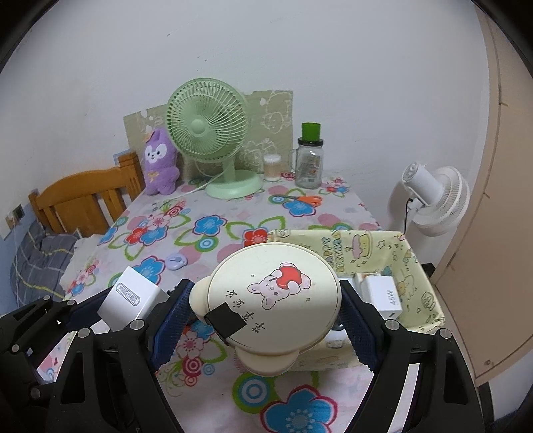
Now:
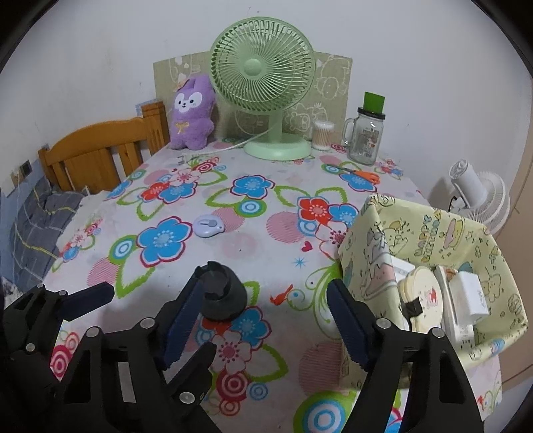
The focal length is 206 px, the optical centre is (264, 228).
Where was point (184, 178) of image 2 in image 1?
[158, 223]
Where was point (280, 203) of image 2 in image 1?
[229, 237]
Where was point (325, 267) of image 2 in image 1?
hidden
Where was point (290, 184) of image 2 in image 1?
[239, 220]
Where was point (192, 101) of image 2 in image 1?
[158, 152]
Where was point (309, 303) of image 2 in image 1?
hidden
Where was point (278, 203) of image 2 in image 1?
[227, 237]
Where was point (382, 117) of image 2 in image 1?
[320, 143]
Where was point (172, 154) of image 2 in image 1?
[147, 199]
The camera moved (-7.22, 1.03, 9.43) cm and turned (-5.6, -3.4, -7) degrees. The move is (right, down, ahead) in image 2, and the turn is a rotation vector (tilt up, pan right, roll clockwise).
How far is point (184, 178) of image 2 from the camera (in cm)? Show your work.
Match in image 1: (158, 223)
Lens distortion: too large to triangulate
Estimated depth ≈ 38.7 cm
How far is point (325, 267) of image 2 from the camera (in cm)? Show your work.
Match in image 1: hidden, so can't triangulate
Estimated depth ≈ 23.1 cm
